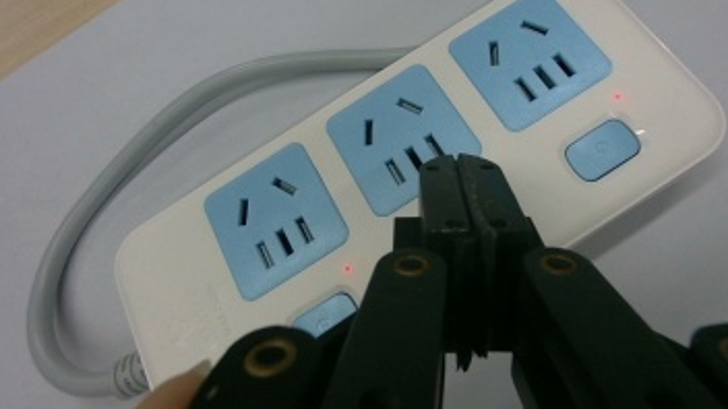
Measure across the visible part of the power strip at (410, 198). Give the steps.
Actual span ≈ 16.4 cm
Endpoints: (145, 365), (658, 43)
Span in the image = √((658 - 145)² + (365 - 43)²) = 606 px
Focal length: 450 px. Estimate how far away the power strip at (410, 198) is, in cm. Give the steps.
Distance = focal length × actual span / span in the image = 450 × 16.4 / 606 = 12.2 cm
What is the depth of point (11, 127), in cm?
19.1
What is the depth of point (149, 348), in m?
0.121
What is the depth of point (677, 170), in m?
0.112
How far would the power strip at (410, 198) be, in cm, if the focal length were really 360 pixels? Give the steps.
Distance = focal length × actual span / span in the image = 360 × 16.4 / 606 = 9.7 cm
